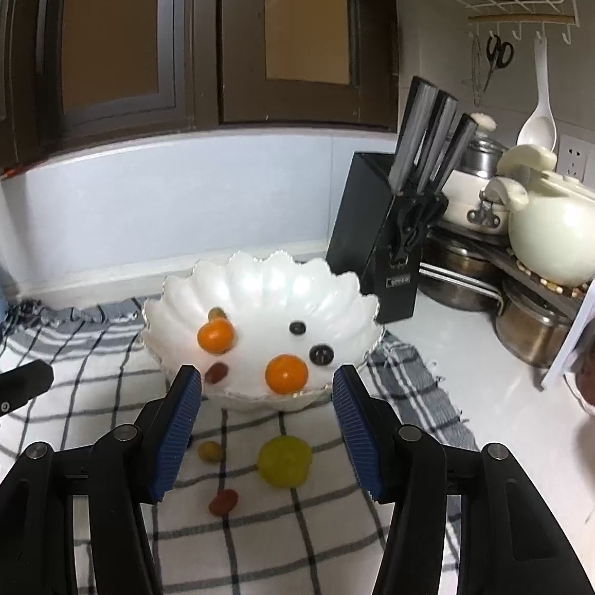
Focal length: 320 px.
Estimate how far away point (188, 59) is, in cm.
43.7
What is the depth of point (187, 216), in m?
0.484
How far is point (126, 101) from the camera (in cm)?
47.8
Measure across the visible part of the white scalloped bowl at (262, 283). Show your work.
Real size ≈ 26.7 cm
Edges: (143, 334), (383, 328)
Apparent size = √((383 - 143)² + (334 - 328)²) = 240 px
